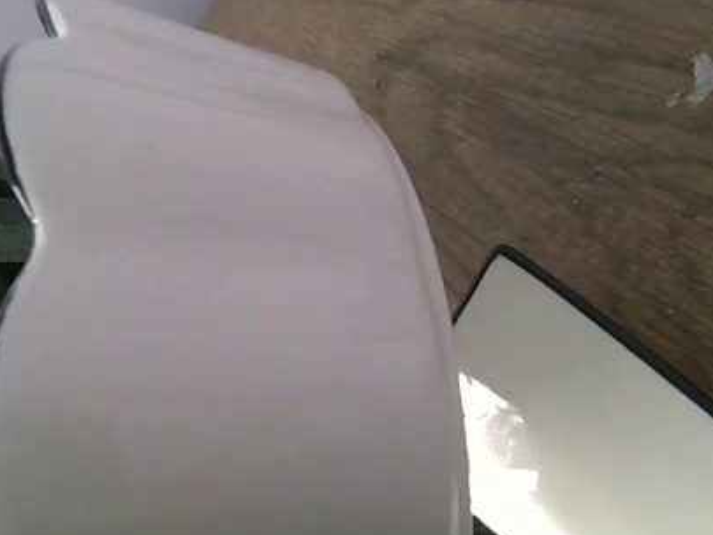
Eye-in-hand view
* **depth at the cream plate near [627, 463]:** 0.189m
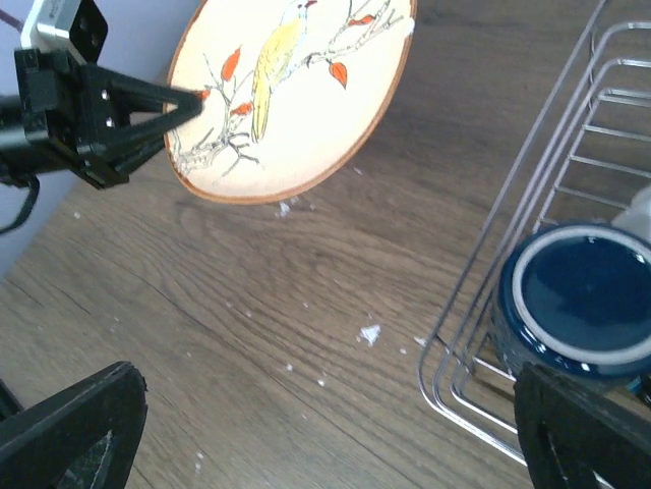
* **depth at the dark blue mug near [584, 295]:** 0.195m
